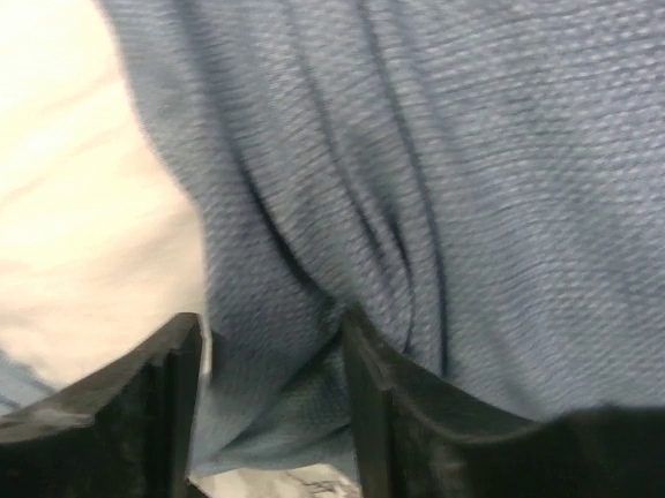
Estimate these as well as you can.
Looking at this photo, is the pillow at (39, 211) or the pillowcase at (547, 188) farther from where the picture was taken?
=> the pillow
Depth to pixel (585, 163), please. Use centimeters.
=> 11.2 centimeters
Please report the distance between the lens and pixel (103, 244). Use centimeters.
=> 17.0 centimeters
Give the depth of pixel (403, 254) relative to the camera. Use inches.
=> 5.2 inches
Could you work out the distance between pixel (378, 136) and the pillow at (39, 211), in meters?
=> 0.132 meters
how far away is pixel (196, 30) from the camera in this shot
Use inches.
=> 5.2 inches
